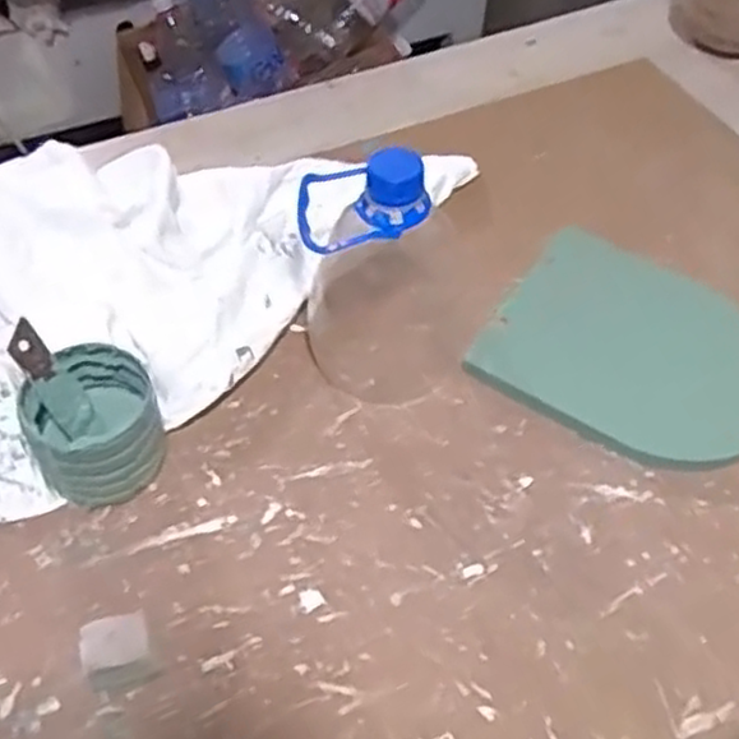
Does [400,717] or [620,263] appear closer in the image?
[400,717]

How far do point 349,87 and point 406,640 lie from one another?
469 millimetres

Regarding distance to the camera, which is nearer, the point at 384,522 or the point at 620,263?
the point at 384,522

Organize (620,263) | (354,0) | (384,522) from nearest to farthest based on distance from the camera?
(384,522) < (620,263) < (354,0)

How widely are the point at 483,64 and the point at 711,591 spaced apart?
480mm

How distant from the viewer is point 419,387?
0.534 meters

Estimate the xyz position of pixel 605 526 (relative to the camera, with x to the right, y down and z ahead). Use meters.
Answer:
(0.127, 0.084, 0.478)

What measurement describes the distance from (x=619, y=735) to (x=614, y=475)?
14.0 centimetres

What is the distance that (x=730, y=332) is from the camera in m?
0.527

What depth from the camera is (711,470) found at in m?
0.498

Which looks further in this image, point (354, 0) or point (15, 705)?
point (354, 0)

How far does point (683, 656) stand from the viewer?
435 millimetres

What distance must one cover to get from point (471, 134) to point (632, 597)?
376mm

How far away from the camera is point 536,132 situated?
0.685 m

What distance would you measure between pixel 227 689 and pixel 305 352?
0.673 ft

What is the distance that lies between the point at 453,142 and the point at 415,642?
1.260 feet

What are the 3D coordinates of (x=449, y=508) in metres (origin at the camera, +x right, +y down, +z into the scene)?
(0.044, 0.076, 0.484)

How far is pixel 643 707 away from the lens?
0.421m

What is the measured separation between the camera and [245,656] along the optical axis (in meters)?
0.432

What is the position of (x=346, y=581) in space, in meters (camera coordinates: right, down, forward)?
(-0.012, 0.108, 0.458)

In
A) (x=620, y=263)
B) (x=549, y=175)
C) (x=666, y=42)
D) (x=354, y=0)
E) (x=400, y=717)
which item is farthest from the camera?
(x=354, y=0)

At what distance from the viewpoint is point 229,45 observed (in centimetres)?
151.0

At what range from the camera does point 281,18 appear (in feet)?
4.899
